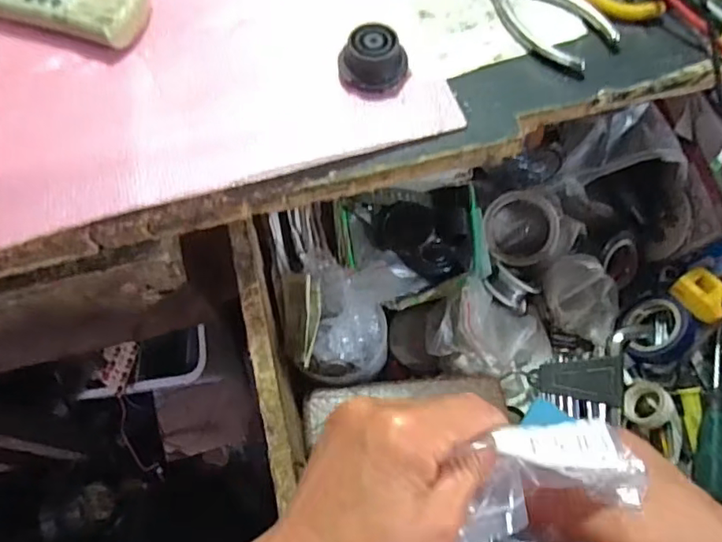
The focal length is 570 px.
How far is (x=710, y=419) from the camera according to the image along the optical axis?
1.341 ft

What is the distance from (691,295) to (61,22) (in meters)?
0.472

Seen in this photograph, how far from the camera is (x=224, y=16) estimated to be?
1.203 feet

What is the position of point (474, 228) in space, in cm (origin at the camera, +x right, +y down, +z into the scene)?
(9.0, -3.3, 45.1)

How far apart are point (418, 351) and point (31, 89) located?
0.327m

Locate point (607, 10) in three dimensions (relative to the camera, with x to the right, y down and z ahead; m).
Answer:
(0.149, -0.157, 0.343)

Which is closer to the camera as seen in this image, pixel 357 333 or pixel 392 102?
pixel 392 102

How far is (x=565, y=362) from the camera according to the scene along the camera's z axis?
44.5cm

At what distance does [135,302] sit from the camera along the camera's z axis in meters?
0.434

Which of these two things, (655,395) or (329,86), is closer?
(329,86)

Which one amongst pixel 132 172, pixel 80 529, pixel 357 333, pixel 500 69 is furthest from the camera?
pixel 80 529

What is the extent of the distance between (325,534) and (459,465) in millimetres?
68

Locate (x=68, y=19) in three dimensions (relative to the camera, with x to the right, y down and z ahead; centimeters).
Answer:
(-17.8, -15.3, 34.5)

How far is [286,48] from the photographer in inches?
13.79

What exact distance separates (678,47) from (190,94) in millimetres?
291

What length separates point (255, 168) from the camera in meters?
0.310

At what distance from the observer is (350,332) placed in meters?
0.416

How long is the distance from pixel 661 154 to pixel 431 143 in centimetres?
19.1

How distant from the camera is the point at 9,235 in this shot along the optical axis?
0.954ft

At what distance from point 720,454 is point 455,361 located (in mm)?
191

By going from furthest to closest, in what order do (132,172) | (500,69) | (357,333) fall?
1. (357,333)
2. (500,69)
3. (132,172)

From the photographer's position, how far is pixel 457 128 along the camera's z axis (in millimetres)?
320

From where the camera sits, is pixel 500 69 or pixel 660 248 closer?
pixel 500 69
